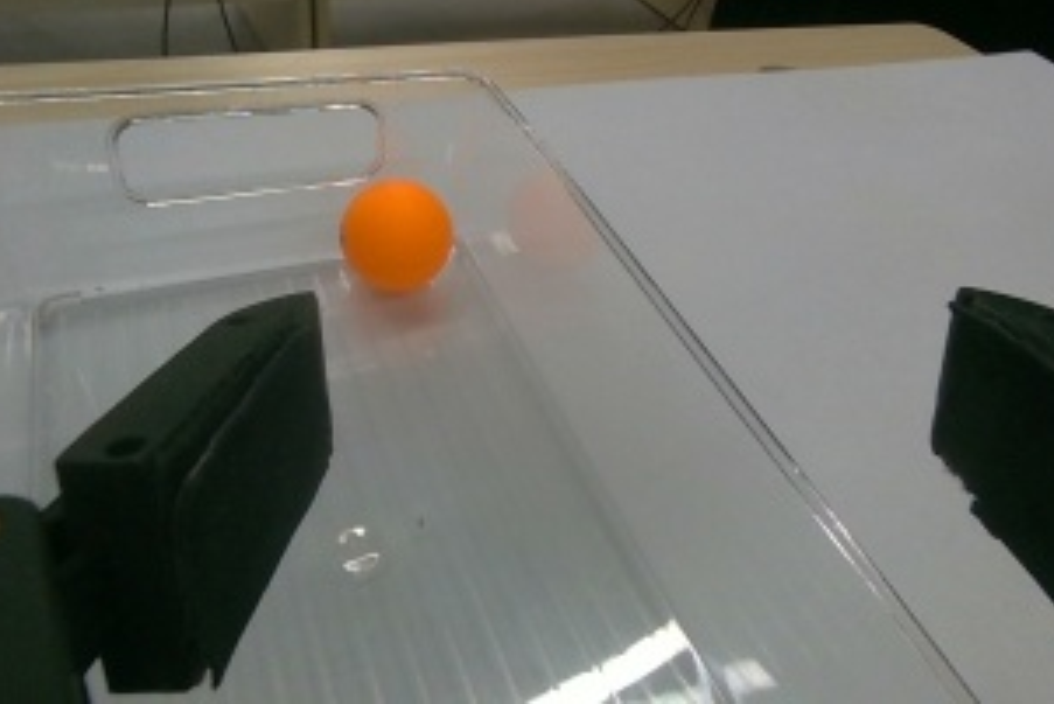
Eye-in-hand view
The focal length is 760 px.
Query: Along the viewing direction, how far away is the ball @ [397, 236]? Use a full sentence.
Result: Measured from the camera, the ball @ [397, 236] is 26 cm away.
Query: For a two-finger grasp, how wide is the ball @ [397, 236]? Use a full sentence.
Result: The true width of the ball @ [397, 236] is 4 cm.
